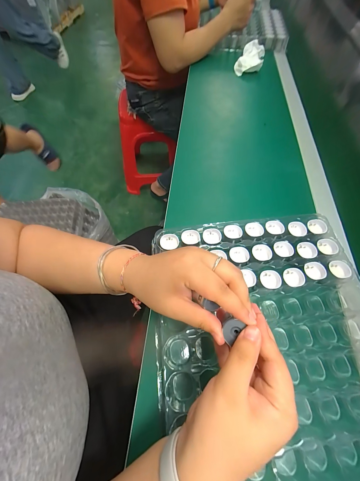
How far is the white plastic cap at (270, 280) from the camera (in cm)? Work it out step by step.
Edge pixels: (260, 279), (281, 279)
Actual span: about 3.3 cm
Apparent span = 281 - 260 = 21 px
Focal length: about 200 px
Depth = focal length * actual span / apparent span = 200 * 3.3 / 21 = 31.4 cm
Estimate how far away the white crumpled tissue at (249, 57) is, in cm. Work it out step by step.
Edge pixels: (258, 40), (237, 76)
Actual span: about 14.0 cm
Apparent span = sqrt((258 - 237)^2 + (76 - 40)^2) = 42 px
Depth = focal length * actual span / apparent span = 200 * 14.0 / 42 = 66.7 cm
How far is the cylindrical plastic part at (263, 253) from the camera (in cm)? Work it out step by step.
Edge pixels: (252, 252), (272, 252)
Actual span: about 3.3 cm
Apparent span = 272 - 252 = 20 px
Depth = focal length * actual span / apparent span = 200 * 3.3 / 20 = 33.0 cm
